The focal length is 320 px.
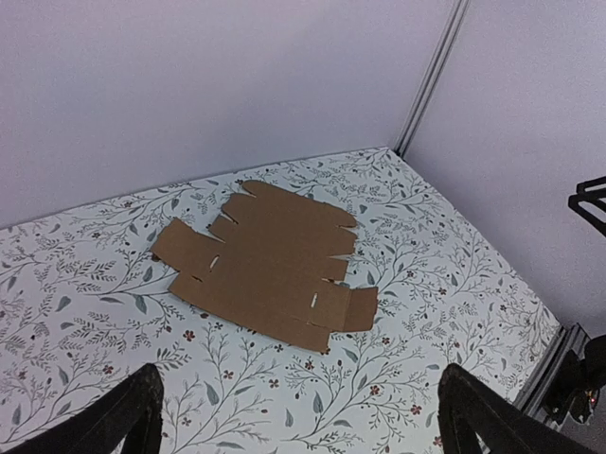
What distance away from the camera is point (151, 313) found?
1.402 ft

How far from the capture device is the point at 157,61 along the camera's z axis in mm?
438

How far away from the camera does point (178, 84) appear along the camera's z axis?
0.489m

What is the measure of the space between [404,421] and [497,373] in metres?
0.221

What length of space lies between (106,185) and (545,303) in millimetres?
1062

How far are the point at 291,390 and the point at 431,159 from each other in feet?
2.532

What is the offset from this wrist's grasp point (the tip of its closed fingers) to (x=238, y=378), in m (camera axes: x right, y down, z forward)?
(-0.083, 0.158, 0.300)

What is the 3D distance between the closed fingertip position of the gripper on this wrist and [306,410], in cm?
34.9

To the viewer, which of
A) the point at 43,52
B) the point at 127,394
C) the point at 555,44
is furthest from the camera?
the point at 555,44

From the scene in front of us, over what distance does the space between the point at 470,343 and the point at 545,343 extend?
0.232m

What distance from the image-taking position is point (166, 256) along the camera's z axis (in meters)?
0.494

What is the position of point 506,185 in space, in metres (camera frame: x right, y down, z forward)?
(0.533, -0.094, 0.716)

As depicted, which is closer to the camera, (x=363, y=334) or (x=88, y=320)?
(x=88, y=320)

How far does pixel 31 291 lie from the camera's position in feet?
1.261

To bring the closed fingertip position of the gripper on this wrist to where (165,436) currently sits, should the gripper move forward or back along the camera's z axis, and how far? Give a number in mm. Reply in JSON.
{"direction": "forward", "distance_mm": 220}

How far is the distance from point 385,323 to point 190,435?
0.346 metres

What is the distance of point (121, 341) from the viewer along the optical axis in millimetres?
384

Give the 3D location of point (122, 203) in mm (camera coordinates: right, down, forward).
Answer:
(-342, -35, 559)

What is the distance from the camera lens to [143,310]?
0.426 metres

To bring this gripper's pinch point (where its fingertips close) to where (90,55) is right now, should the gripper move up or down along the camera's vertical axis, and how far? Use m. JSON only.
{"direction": "up", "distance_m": 0.302}

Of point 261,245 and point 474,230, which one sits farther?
point 474,230

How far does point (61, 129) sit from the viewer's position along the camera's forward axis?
41.3 centimetres

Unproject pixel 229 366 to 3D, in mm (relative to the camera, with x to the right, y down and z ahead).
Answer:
(-96, 197, 403)

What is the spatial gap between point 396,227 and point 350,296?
22.8 cm

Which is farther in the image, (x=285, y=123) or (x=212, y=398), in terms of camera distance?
(x=285, y=123)

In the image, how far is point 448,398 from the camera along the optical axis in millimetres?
86

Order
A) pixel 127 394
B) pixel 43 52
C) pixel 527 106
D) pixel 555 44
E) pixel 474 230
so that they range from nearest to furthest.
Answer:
pixel 127 394 < pixel 43 52 < pixel 555 44 < pixel 527 106 < pixel 474 230
